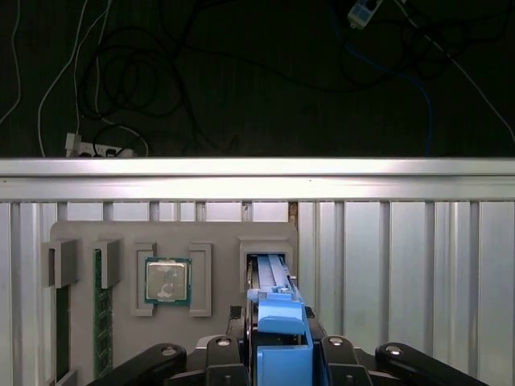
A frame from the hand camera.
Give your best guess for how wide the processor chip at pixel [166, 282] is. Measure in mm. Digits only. 36
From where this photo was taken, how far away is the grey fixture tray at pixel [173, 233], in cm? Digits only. 26.4
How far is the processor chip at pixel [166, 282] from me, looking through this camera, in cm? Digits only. 25.4
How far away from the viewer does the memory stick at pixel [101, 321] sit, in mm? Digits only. 248
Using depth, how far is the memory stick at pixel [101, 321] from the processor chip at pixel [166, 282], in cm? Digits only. 5.8
